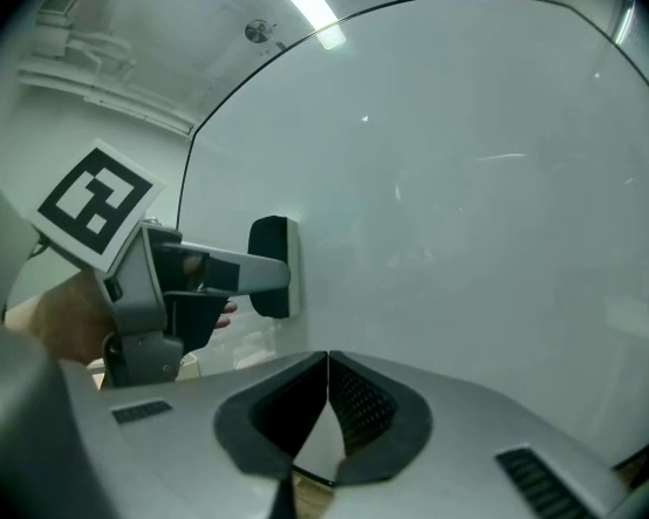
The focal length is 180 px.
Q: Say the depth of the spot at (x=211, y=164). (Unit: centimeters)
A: 35.0
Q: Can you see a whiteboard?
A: Yes
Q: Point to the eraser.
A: (x=268, y=238)
